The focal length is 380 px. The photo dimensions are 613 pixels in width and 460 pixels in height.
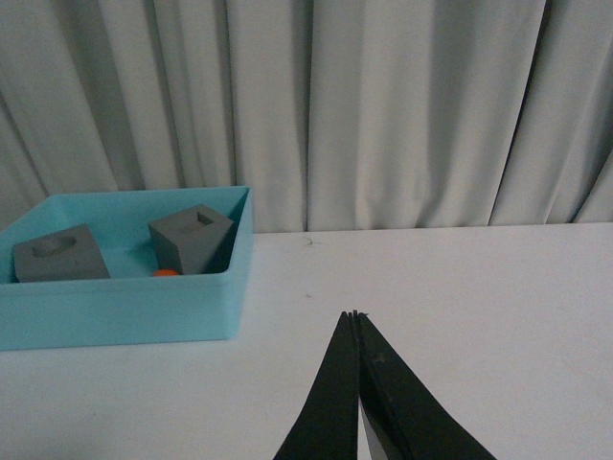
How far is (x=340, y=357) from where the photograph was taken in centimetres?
7.9

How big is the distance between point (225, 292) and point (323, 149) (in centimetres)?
28.9

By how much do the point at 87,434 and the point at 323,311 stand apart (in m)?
0.295

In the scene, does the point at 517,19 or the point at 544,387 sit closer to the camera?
the point at 544,387

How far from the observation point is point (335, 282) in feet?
1.896

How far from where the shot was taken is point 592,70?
0.540 m

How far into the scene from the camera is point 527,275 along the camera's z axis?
1.909ft

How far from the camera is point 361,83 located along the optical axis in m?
0.541

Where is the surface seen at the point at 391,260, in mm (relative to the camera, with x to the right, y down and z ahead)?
(138, 42, 629)

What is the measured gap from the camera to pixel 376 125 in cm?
59.6

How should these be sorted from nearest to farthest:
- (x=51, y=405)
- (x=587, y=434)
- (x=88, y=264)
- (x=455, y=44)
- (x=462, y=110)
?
(x=587, y=434) < (x=51, y=405) < (x=88, y=264) < (x=455, y=44) < (x=462, y=110)

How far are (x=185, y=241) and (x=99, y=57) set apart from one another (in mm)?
298

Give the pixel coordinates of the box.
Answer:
[120,306]

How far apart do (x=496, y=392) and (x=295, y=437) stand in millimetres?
420

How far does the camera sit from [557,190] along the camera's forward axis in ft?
2.169

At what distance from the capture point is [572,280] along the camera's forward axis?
1.871ft

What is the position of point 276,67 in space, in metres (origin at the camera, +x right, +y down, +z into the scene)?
(-0.044, -0.237, 0.538)

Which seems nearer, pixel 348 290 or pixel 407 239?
pixel 348 290
